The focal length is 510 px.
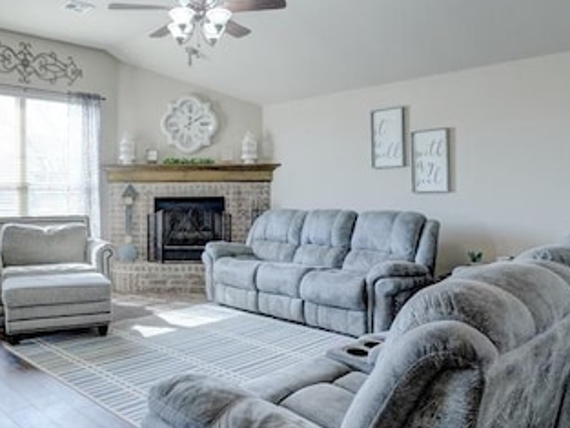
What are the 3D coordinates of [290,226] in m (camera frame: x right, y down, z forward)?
(0.02, 0.13, 5.54)

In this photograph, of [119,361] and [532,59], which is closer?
[119,361]

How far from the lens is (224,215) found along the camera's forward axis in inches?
254

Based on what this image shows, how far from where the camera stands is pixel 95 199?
5926mm

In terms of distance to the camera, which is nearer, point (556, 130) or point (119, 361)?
point (119, 361)

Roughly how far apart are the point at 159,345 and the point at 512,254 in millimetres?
3210

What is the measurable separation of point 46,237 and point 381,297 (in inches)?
124

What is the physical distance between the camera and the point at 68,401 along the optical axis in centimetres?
280

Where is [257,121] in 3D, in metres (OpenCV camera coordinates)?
(-0.40, -1.24, 6.66)

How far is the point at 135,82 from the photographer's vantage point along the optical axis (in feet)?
20.6

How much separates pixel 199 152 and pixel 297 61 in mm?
1861

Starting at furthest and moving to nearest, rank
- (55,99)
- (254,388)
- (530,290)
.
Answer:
(55,99) > (254,388) > (530,290)

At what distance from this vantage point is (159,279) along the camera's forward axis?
5947 millimetres

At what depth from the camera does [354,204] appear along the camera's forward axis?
5.81m

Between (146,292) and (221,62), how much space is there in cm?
284

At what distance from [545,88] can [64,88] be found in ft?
16.2

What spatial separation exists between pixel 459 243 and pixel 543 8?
84.1 inches

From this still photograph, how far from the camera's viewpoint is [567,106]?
454 cm

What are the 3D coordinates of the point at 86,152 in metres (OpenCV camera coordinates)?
(-2.43, -0.76, 5.86)

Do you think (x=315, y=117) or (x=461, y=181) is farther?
(x=315, y=117)

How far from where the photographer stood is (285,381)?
1.99 meters

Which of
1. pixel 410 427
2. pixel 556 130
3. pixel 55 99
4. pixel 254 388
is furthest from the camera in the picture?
pixel 55 99

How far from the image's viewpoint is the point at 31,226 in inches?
185
